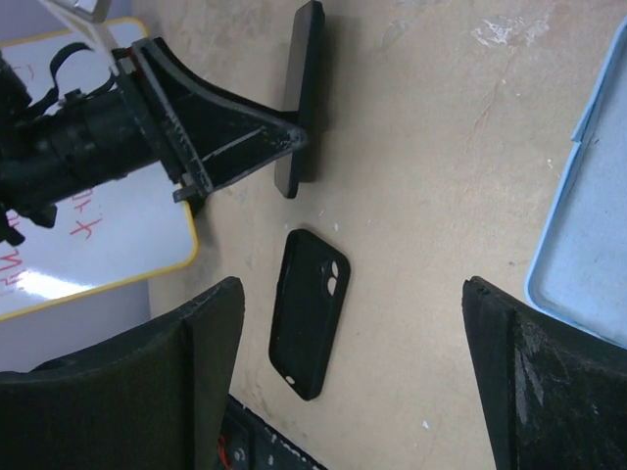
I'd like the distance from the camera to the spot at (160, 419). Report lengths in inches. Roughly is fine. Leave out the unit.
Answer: 3
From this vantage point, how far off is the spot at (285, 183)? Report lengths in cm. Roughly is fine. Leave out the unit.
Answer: 36
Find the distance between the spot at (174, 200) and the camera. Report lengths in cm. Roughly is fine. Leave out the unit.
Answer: 52
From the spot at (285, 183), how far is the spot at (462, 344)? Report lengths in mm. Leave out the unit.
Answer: 187
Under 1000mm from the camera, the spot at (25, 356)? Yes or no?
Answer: yes
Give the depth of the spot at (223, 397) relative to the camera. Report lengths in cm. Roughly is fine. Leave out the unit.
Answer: 13
